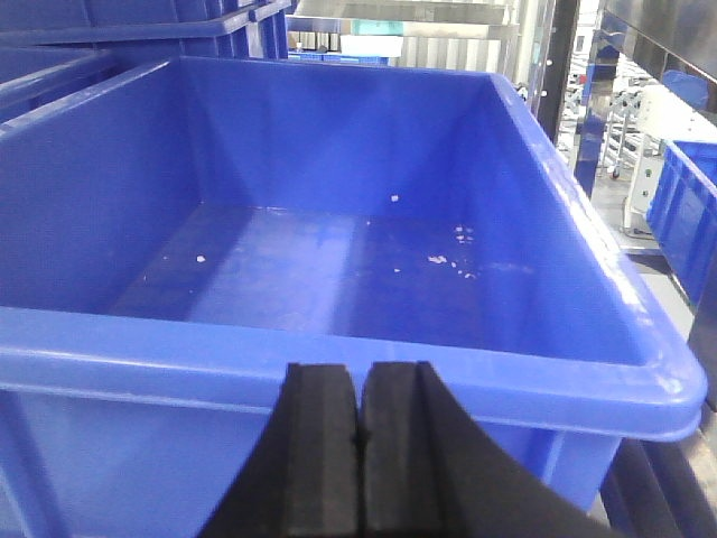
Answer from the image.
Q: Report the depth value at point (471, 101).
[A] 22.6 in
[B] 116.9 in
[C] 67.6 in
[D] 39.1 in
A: [A]
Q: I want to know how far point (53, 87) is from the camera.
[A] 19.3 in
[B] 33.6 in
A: [A]
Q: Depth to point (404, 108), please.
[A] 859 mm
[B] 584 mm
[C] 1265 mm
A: [B]
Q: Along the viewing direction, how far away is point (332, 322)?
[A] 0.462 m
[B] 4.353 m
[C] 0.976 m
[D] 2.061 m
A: [A]
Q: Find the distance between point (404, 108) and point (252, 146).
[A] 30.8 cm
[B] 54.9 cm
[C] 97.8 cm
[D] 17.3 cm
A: [D]
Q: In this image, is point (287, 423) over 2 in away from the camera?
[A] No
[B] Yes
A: [B]
